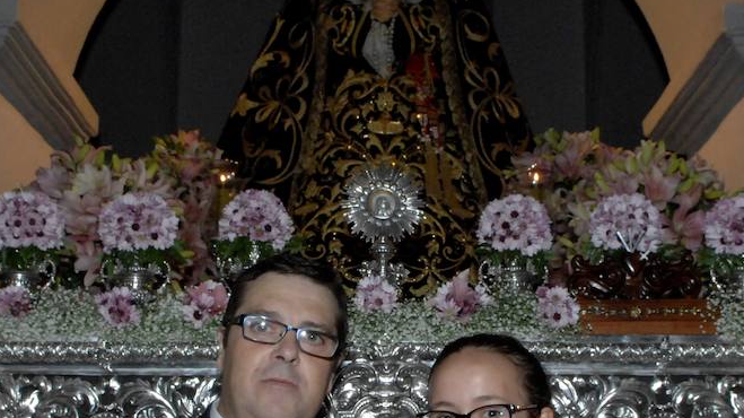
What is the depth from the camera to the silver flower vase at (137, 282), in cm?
343.4
